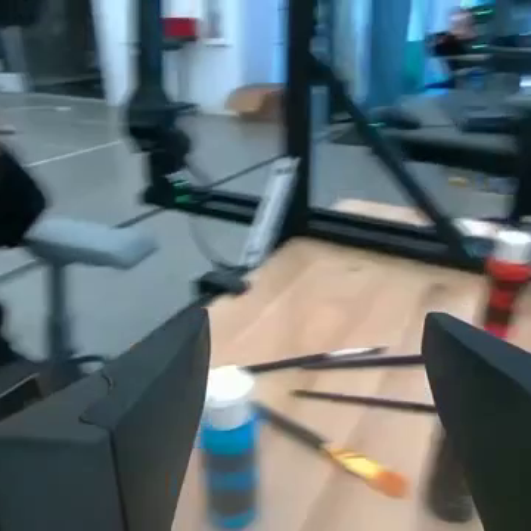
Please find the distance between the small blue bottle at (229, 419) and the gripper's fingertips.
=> Around 15.3 cm
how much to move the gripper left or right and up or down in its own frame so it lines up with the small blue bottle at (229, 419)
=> 3.7 cm left, then 10.3 cm down
